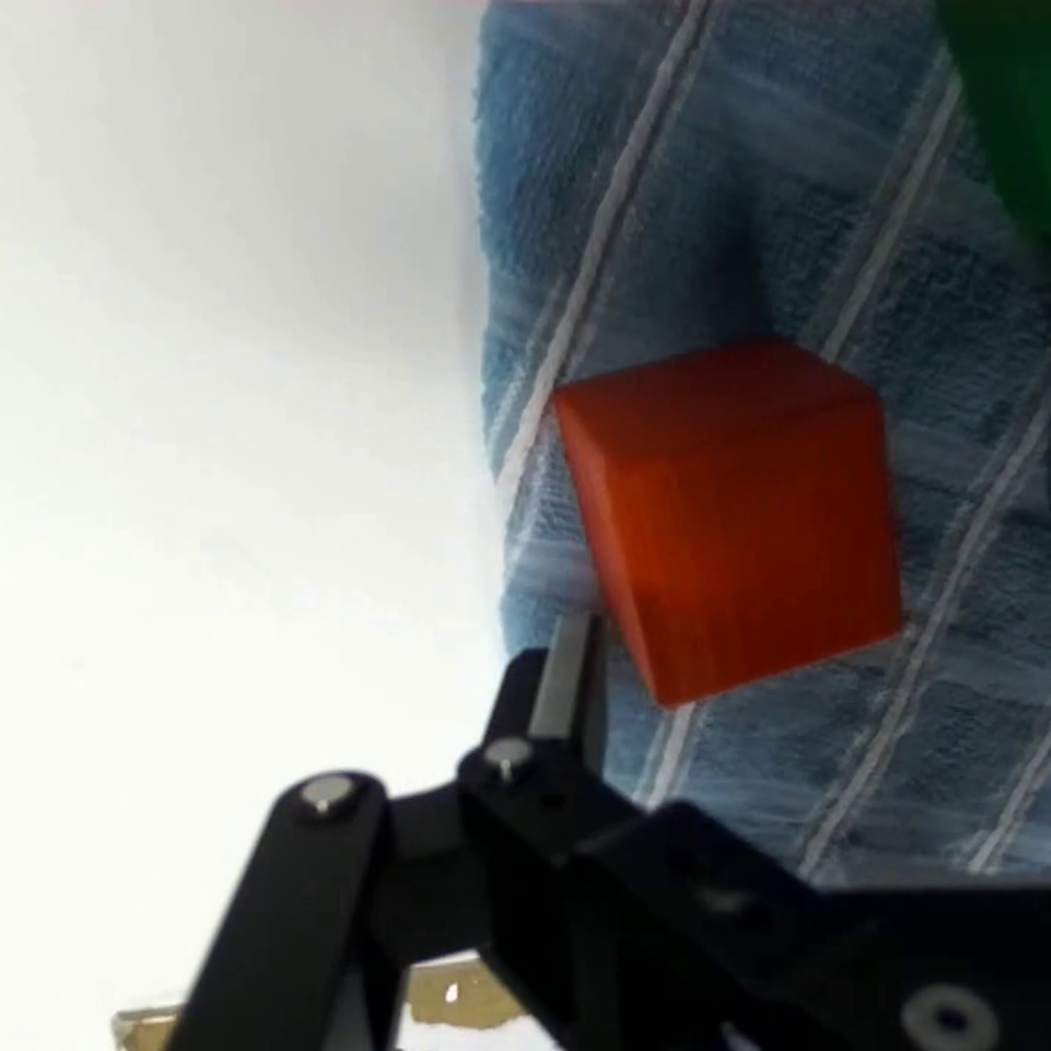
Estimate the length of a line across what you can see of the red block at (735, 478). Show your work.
Physical size ≈ 6.4 cm
Endpoints: (703, 352), (785, 670)
Size in pixels = √((785 - 703)² + (670 - 352)²) = 328 px
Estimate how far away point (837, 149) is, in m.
0.20
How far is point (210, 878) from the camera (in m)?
0.24
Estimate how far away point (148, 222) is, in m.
0.18
